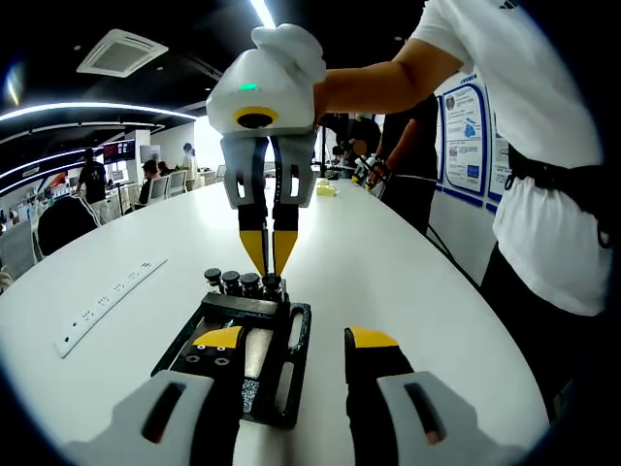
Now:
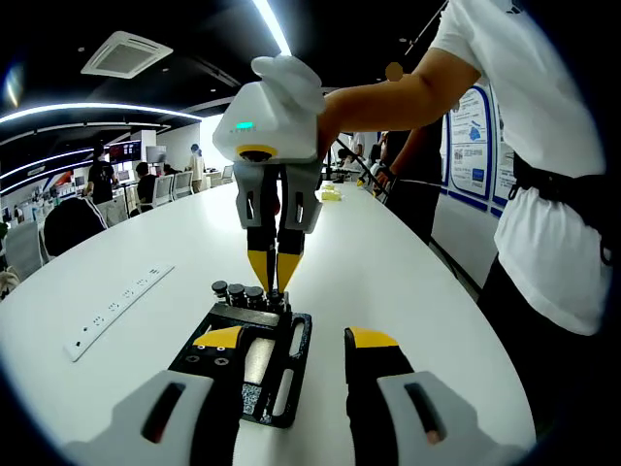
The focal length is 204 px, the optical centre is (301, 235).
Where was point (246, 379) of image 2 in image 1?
[244, 374]
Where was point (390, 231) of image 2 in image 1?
[387, 224]
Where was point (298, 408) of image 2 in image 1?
[299, 407]
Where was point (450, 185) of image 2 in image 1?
[445, 182]
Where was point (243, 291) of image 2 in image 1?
[237, 278]
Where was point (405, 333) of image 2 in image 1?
[408, 322]
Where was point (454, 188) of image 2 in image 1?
[449, 185]
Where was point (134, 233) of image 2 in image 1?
[127, 229]
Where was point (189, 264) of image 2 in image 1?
[182, 257]
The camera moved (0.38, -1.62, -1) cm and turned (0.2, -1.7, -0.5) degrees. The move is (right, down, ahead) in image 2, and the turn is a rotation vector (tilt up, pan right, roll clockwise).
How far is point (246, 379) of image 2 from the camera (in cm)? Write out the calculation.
In image 1: (244, 374)
Lens distortion: too large to triangulate
Estimated depth ≈ 14.1 cm
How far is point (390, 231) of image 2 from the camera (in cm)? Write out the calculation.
In image 1: (387, 224)
Lens distortion: too large to triangulate
Estimated depth ≈ 56.5 cm
